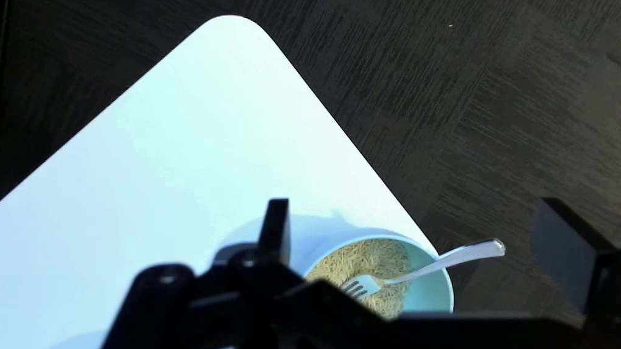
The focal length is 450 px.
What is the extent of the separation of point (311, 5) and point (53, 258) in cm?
79.6

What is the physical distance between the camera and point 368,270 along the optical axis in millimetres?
446

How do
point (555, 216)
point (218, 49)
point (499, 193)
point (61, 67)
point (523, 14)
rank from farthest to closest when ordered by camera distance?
point (499, 193)
point (523, 14)
point (61, 67)
point (218, 49)
point (555, 216)

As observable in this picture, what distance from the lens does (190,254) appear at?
442 millimetres

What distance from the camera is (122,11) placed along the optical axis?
3.187ft

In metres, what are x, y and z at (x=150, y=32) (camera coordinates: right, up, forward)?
(-0.350, 0.313, 0.991)

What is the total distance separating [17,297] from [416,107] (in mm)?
928

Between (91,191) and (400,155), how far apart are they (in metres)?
0.861

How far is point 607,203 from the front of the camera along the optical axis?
1.296 metres

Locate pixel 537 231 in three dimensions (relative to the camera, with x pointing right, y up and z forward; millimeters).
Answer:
(79, -20, 155)

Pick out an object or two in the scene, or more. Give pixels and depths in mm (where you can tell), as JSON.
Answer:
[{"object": "round pale-blue bowl", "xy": [429, 293], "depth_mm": 438}, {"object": "slim grey metal fork", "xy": [444, 260]}, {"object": "white square-topped table", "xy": [205, 125], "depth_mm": 412}]

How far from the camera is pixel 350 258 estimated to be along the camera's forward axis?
0.433 metres

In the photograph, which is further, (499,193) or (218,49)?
(499,193)

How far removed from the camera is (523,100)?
117.1cm

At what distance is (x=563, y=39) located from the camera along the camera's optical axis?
3.746ft

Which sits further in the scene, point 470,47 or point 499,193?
point 499,193

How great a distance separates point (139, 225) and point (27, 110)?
0.752m

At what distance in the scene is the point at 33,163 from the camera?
3.379 feet
